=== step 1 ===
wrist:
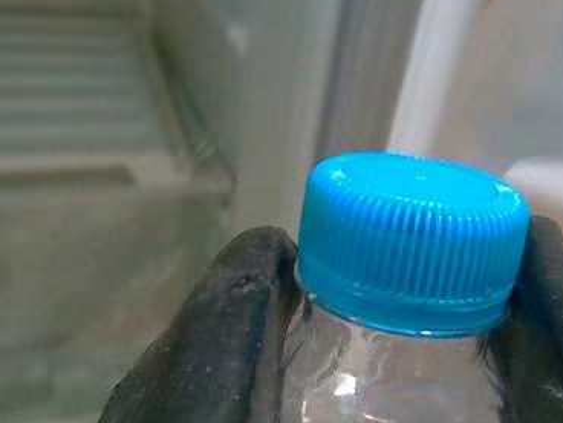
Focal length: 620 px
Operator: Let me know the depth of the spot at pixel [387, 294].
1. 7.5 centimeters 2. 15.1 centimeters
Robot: 1. 7.5 centimeters
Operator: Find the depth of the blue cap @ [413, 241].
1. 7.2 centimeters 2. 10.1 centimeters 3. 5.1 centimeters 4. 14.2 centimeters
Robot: 1. 7.2 centimeters
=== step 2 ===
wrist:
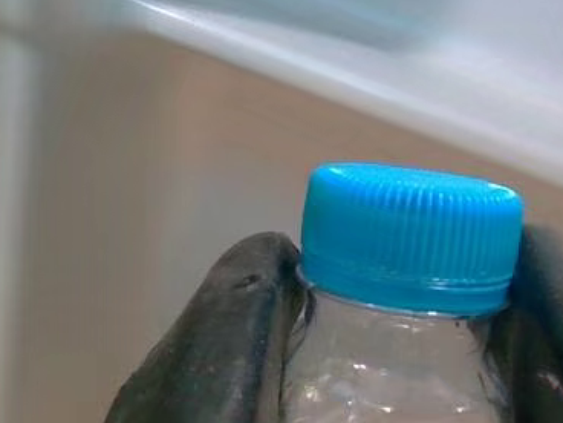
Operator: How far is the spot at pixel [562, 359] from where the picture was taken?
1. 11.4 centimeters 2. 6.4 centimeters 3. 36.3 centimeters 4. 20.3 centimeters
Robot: 2. 6.4 centimeters
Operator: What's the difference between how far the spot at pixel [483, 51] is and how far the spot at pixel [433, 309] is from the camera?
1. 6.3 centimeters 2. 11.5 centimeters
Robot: 2. 11.5 centimeters
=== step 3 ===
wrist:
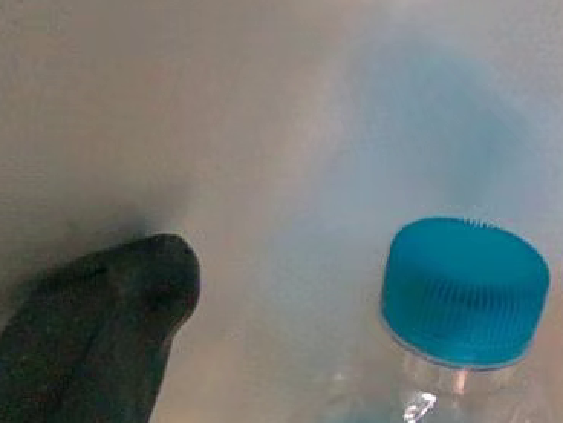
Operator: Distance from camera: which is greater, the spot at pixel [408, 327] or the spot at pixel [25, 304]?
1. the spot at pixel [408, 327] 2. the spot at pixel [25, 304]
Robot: 1. the spot at pixel [408, 327]
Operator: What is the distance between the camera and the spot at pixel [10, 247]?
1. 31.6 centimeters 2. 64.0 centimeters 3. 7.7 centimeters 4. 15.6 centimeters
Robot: 3. 7.7 centimeters
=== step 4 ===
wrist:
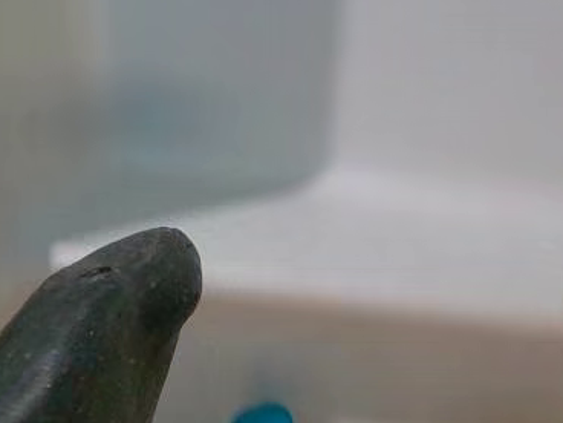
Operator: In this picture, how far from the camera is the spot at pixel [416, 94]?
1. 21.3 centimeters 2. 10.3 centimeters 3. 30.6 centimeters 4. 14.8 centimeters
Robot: 1. 21.3 centimeters
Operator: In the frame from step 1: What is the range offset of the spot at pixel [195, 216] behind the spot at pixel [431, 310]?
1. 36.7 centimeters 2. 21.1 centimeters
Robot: 1. 36.7 centimeters
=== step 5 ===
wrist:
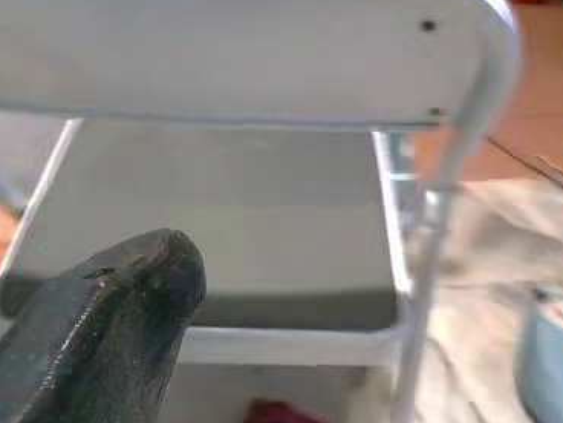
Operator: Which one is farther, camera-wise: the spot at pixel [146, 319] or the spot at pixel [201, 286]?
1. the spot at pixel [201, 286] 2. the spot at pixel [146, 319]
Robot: 1. the spot at pixel [201, 286]
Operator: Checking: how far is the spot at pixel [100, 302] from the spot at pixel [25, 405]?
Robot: 1.5 centimeters.
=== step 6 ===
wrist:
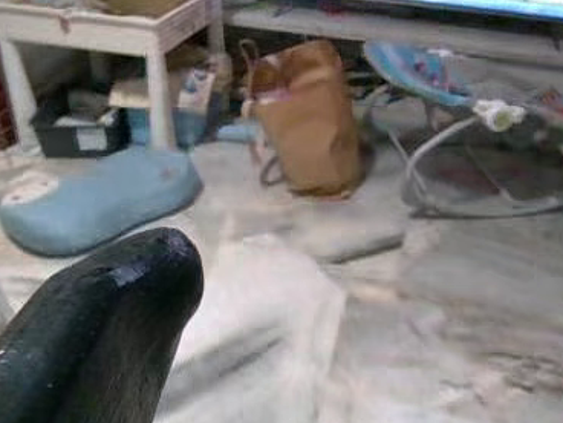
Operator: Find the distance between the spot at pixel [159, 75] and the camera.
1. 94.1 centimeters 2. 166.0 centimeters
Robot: 2. 166.0 centimeters
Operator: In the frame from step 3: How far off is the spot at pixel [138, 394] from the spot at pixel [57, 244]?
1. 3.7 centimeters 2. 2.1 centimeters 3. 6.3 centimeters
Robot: 2. 2.1 centimeters
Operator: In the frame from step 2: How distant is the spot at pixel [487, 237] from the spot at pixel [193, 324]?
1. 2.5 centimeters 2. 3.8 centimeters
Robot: 2. 3.8 centimeters
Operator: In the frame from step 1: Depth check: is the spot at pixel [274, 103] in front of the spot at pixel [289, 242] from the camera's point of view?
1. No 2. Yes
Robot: 1. No
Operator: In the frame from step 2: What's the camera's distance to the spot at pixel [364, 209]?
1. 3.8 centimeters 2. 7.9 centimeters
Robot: 2. 7.9 centimeters
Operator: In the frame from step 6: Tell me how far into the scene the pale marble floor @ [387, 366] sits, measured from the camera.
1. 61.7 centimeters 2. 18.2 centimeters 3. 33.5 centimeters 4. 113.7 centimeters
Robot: 4. 113.7 centimeters
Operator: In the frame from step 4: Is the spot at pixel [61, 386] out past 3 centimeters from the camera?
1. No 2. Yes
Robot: 2. Yes
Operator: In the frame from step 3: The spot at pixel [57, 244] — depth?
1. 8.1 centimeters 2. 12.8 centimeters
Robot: 1. 8.1 centimeters
